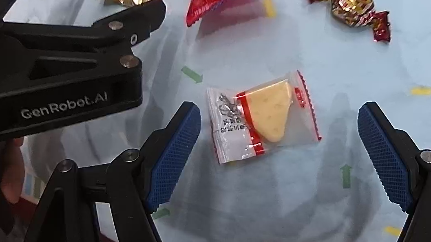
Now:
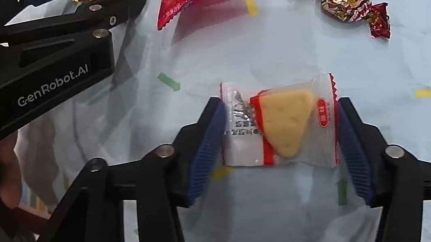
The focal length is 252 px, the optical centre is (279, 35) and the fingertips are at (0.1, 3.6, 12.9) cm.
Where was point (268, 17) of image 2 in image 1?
[284, 20]
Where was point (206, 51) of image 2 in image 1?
[228, 48]
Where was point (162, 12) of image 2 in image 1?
[191, 11]
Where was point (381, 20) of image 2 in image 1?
[383, 26]
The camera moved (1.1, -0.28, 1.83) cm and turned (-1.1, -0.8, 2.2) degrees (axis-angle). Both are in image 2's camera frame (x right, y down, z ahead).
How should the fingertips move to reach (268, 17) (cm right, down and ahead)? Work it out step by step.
Match in image 1: (284, 20)
Lens distortion: small
Corrected for the turn = (284, 20) rotated by (1.1, 0.8, -2.2) degrees = (287, 15)
Shift in x = 287 - 268 = 19 px
Pixels from centre = 287 - 279 = 8 px
Depth = (focal length * move right - pixels from centre * move ahead) / shift = (252 * 1.1 - 8 * 1.83) / 19 = (277.2 - 14.64) / 19 = 262.56 / 19 = 13.8 cm
Right of the camera = (x - centre x) * depth / focal length = (268 - 279) * 13.8 / 252 = -0.6 cm
Down from the camera = (y - centre y) * depth / focal length = (17 - 35) * 13.8 / 252 = -1.0 cm
From the fingertips = (right, down, depth) - fingertips = (-0.6, -1.0, 13.8) - (0.1, 3.6, 12.9) = (-0.7, -4.6, 0.9) cm
Between the fingers? no
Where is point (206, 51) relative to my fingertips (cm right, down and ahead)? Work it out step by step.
Match in image 1: (228, 48)
Lens distortion: small
Corrected for the turn = (228, 48) rotated by (1.1, 0.8, -2.2) degrees = (232, 45)
Shift in x = 232 - 206 = 26 px
Pixels from centre = 232 - 279 = -47 px
Depth = (focal length * move right - pixels from centre * move ahead) / shift = (252 * 1.1 - (-47) * 1.83) / 26 = (277.2 - (-86.01)) / 26 = 363.21 / 26 = 14.0 cm
Right of the camera = (x - centre x) * depth / focal length = (206 - 279) * 14.0 / 252 = -4.1 cm
Down from the camera = (y - centre y) * depth / focal length = (51 - 35) * 14.0 / 252 = 0.9 cm
From the fingertips = (right, down, depth) - fingertips = (-4.1, 0.9, 14.0) - (0.1, 3.6, 12.9) = (-4.2, -2.7, 1.1) cm
Between the fingers? no
